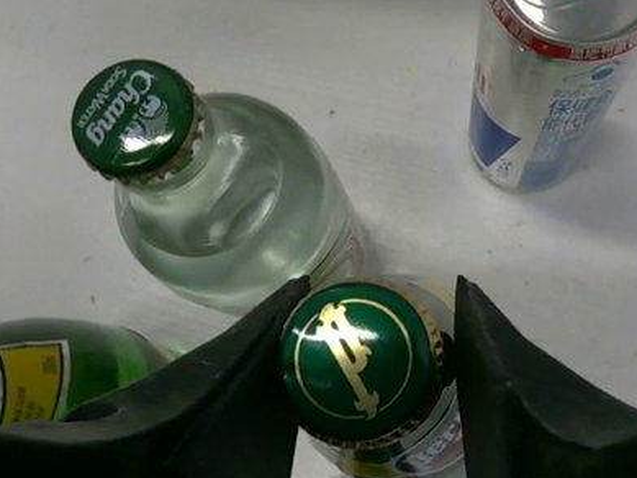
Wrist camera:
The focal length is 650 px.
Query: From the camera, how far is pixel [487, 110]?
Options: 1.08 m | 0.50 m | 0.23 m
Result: 0.23 m
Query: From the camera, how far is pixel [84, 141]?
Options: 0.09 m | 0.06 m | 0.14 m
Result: 0.14 m
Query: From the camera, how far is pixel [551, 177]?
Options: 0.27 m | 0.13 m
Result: 0.27 m
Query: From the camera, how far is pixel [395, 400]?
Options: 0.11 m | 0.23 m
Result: 0.11 m
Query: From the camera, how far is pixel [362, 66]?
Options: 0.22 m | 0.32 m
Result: 0.32 m
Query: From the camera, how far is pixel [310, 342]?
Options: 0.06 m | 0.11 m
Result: 0.11 m
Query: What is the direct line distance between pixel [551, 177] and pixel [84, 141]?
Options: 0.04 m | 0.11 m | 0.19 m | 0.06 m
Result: 0.19 m
